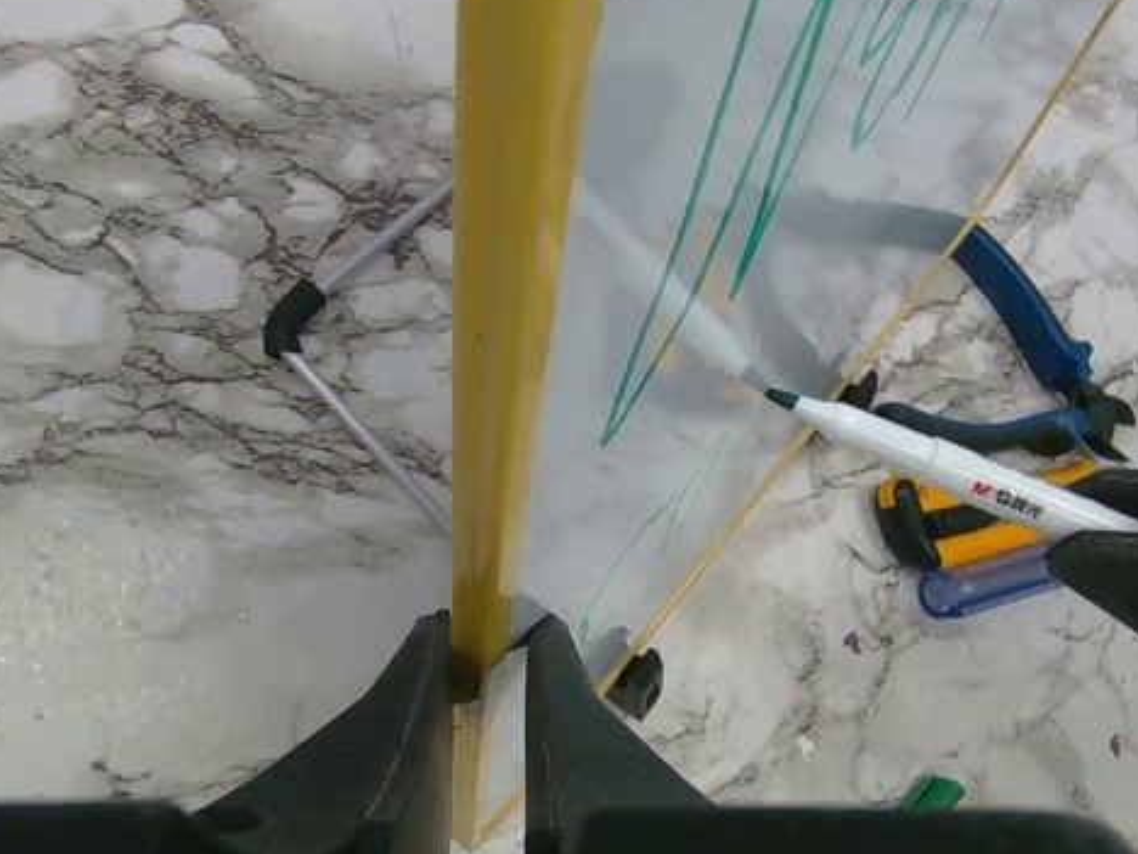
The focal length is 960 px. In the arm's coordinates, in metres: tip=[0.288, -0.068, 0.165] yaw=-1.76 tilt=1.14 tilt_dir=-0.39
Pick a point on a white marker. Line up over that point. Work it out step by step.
White marker: at (981, 482)
Where the gripper would land: (316, 684)
Offset right in the image ≈ 0.102 m
Offset up in the image ≈ 0.034 m
Image right, in the arm's axes = (cos(yaw), sin(yaw)) = (cos(-1.76), sin(-1.76)) = (-0.188, -0.982)
Image up, in the arm's axes = (-sin(yaw), cos(yaw)) = (0.982, -0.188)
Move = offset right · image right + offset up · image up = 0.102 · (-0.188, -0.982) + 0.034 · (0.982, -0.188) = (0.014, -0.107) m
New position = tip + move = (0.288, -0.068) + (0.014, -0.107) = (0.302, -0.175) m
Distance to move = √(0.014² + (-0.107)²) = 0.108 m
Lined up before moving (within 0.02 m)? 0.108 ≥ 0.02, so no
